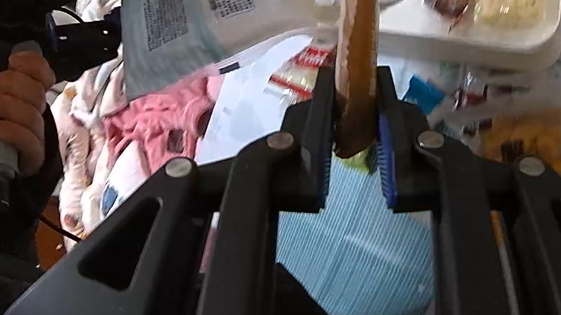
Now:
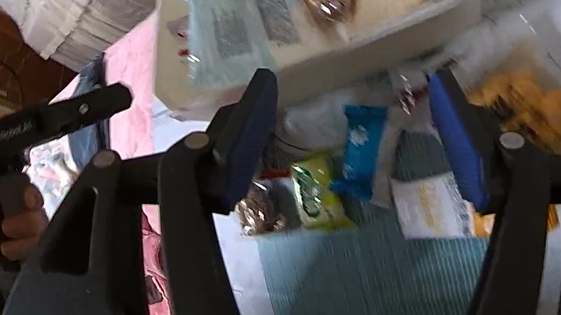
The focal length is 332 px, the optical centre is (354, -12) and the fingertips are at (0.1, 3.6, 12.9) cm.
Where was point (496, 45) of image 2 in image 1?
[548, 96]
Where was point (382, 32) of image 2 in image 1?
[465, 40]
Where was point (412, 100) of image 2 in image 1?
[464, 100]
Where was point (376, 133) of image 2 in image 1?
[425, 110]
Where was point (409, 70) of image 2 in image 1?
[475, 76]
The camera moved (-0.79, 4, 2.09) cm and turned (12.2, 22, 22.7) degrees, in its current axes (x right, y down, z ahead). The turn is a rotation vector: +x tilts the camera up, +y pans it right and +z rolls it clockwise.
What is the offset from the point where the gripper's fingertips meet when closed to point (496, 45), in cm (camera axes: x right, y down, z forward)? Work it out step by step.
Same point in image 1: (548, 96)
Lens distortion: significant, but it mostly cancels in the depth
Corrected for the turn = (548, 96) rotated by (-12.2, -22, -22.7) degrees = (448, 100)
Disparity in y = 100 − 45 = 55 px
Pixels from centre = 100 − (-12) = 112 px
Depth = (focal length × move down − pixels from centre × move ahead) / disparity = (332 × 4 − 112 × 2.09) / 55 = (1328 − 234.08) / 55 = 1093.92 / 55 = 19.9 cm
Right of the camera ≈ 9.2 cm
Down from the camera ≈ 3.7 cm
Offset = (right, down, depth) − fingertips = (9.2, 3.7, 19.9) − (0.1, 3.6, 12.9) = (9.1, 0.1, 7.0) cm
Would closing now pinch that exact spot? no
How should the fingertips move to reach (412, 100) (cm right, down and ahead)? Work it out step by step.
Same point in image 1: (464, 100)
Lens distortion: significant, but it mostly cancels in the depth
Corrected for the turn = (464, 100) rotated by (-12.2, -22, -22.7) degrees = (388, 144)
Disparity in y = 144 − 100 = 44 px
Pixels from centre = 144 − (-12) = 156 px
Depth = (focal length × move down − pixels from centre × move ahead) / disparity = (332 × 4 − 156 × 2.09) / 44 = (1328 − 326.04) / 44 = 1001.96 / 44 = 22.8 cm
Right of the camera ≈ 4.2 cm
Down from the camera ≈ 8.1 cm
Offset = (right, down, depth) − fingertips = (4.2, 8.1, 22.8) − (0.1, 3.6, 12.9) = (4.1, 4.5, 9.9) cm
Would closing now pinch that exact spot? no
